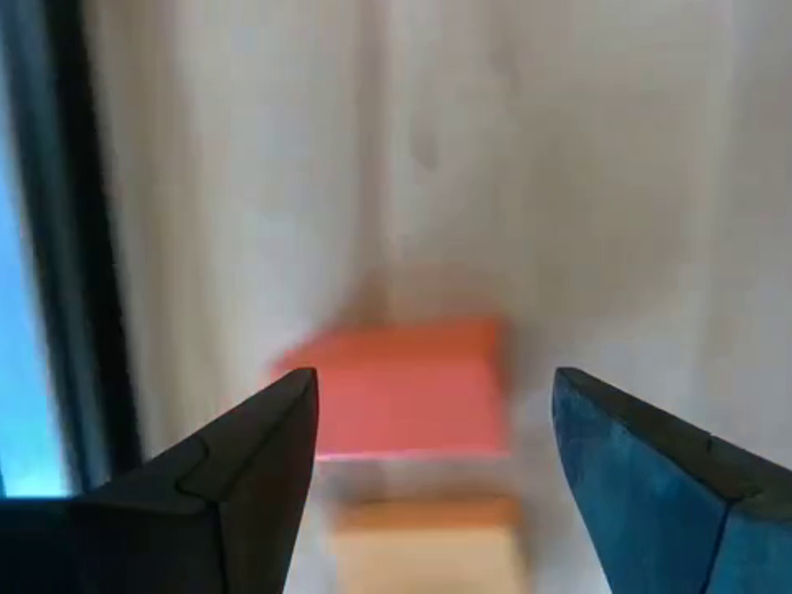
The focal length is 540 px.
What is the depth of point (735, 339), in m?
0.14
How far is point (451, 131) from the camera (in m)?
0.15
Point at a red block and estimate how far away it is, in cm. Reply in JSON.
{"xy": [410, 377], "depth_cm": 14.5}
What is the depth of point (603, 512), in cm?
8.6
